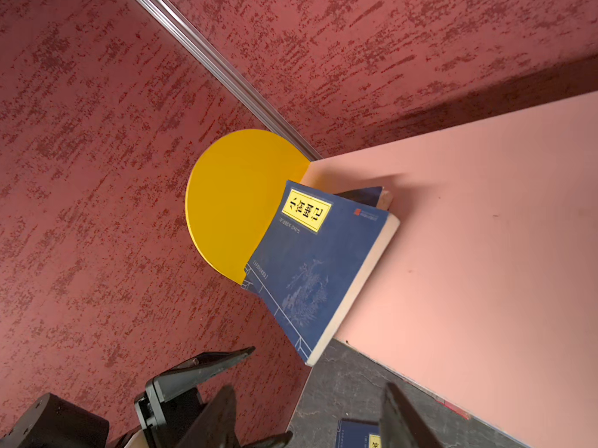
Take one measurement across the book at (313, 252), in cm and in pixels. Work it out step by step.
Actual span ≈ 12.6 cm
Edges: (275, 318), (346, 198)
Span in pixels = √((346 − 275)² + (318 − 198)²) = 139 px
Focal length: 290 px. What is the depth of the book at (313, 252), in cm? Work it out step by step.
Distance from the camera = focal length × actual span ÷ span in pixels = 290 × 12.6 ÷ 139 = 26.3 cm
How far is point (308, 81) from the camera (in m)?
0.60
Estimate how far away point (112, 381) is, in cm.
58.2
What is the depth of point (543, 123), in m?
0.20
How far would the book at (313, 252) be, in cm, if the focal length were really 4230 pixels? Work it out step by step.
Distance from the camera = focal length × actual span ÷ span in pixels = 4230 × 12.6 ÷ 139 = 383.4 cm
